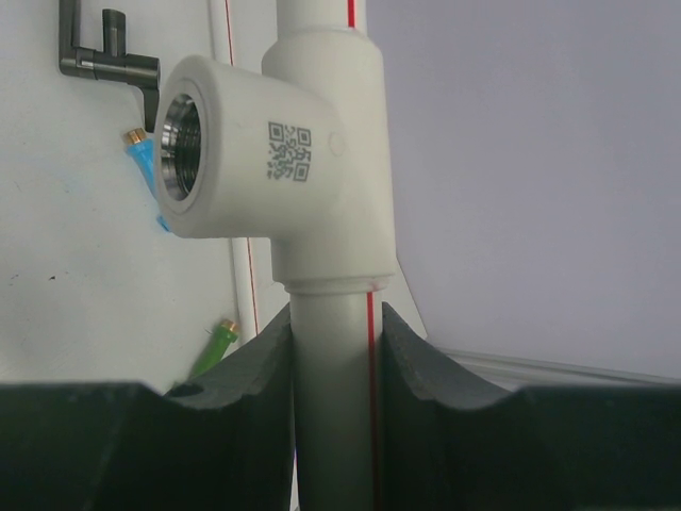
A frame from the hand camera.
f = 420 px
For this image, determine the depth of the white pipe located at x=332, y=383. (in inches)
4.2 in.

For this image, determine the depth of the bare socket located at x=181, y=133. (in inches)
3.8 in.

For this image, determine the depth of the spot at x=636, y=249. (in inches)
19.8 in.

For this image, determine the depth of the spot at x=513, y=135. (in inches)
20.6 in.

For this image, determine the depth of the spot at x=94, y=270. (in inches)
16.1 in.

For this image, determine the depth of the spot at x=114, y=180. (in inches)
16.7 in.

